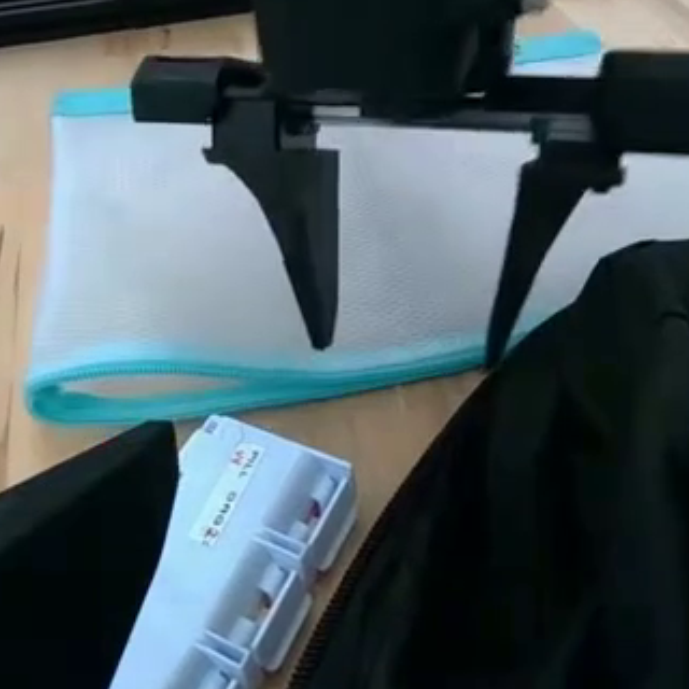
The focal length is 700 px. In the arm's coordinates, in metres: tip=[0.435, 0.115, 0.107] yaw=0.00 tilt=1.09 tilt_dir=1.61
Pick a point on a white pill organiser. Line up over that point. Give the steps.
White pill organiser: pixel (263, 511)
Spot straight below the gripper: (436, 682)
Error right in the image ≈ -0.048 m
Error up in the image ≈ 0.039 m
Image right, in the arm's axes = (cos(yaw), sin(yaw)) = (cos(0.00), sin(0.00)) = (1.000, 0.000)
Image up, in the arm's axes = (-sin(yaw), cos(yaw)) = (0.000, 1.000)
Move = error right × image right + error up × image up = -0.048 × (1.000, 0.000) + 0.039 × (0.000, 1.000) = (-0.048, 0.039) m
Goal = tip + move = (0.435, 0.115) + (-0.048, 0.039) = (0.387, 0.154) m
Length of the move = √((-0.048)² + 0.039²) = 0.062 m
Lined up to begin with (within 0.02 m)? 0.062 ≥ 0.02, so no
